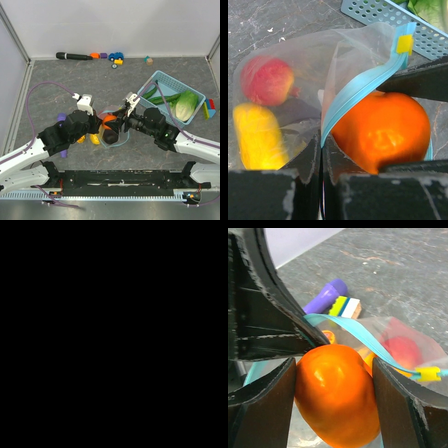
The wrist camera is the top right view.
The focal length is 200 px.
What depth does the camera see the surface at (425, 56) at?
Answer:
About 45.5cm
Could you estimate how far the surface at (381, 128) is from the camera?
Answer:
About 12.3cm
Distance of the surface at (432, 95) from the lens?
Answer:
About 15.7cm
Looking at this photo, is the surface at (236, 51) or the surface at (373, 101) farther from where the picture was taken?
Answer:
The surface at (236, 51)
